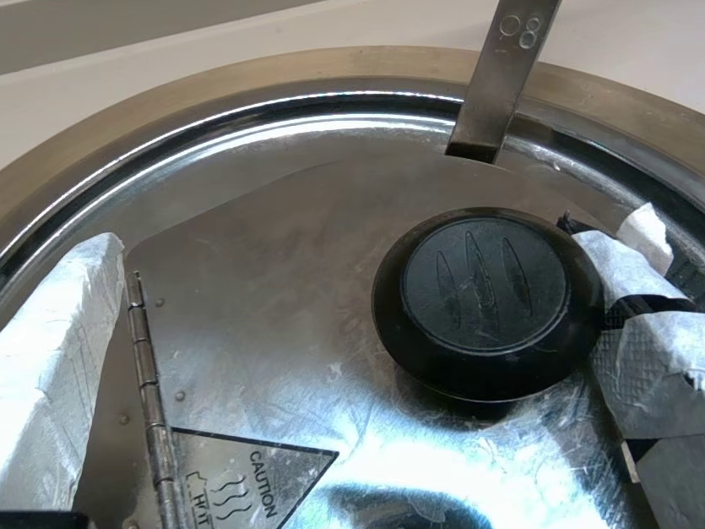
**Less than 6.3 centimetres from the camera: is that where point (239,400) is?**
Nope.

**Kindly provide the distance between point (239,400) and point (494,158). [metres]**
0.112 metres.

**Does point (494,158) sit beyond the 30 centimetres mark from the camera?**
Nope.

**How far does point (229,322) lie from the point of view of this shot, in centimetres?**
13.6 centimetres.

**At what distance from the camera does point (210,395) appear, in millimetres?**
124 millimetres.

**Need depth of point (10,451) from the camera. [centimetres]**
6.5 centimetres.

